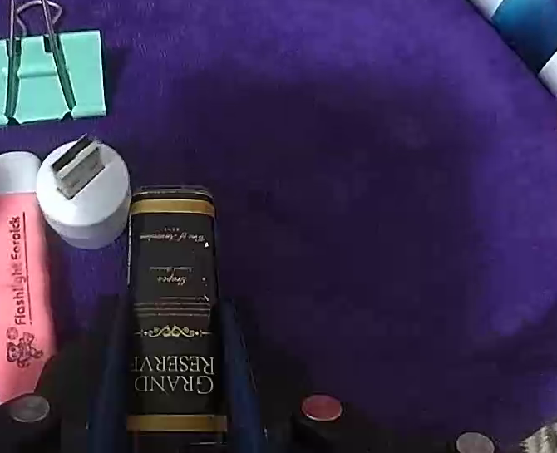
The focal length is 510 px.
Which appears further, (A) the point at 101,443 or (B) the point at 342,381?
(B) the point at 342,381

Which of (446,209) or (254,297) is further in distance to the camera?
(446,209)

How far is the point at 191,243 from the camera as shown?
0.416 ft

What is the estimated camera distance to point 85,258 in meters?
0.13

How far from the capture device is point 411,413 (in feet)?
0.46

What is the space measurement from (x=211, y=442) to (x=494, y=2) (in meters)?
0.22

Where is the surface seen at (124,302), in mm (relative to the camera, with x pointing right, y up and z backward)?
(-35, -18, -114)

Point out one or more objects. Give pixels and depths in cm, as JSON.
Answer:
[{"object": "green binder clip", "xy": [36, 82], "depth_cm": 13.2}, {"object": "purple towel", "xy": [306, 120], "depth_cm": 16.8}, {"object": "black lighter", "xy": [171, 312], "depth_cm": 11.8}, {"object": "white USB adapter", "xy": [83, 197], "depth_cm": 11.3}, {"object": "pink flashlight", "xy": [16, 278], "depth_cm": 11.1}]

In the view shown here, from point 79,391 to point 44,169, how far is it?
0.183 feet

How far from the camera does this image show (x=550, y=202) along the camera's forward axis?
189 mm

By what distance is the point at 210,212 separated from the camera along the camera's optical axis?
13.3 centimetres

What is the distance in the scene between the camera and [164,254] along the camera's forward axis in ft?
0.40

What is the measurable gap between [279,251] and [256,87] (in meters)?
0.06

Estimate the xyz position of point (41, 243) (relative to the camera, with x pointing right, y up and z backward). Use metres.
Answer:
(-0.058, -0.005, -0.117)

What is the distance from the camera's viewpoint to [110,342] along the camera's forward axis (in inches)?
3.82

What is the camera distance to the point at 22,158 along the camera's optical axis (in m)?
0.12

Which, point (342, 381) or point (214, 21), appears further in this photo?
point (214, 21)

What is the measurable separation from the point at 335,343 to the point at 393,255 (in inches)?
1.37
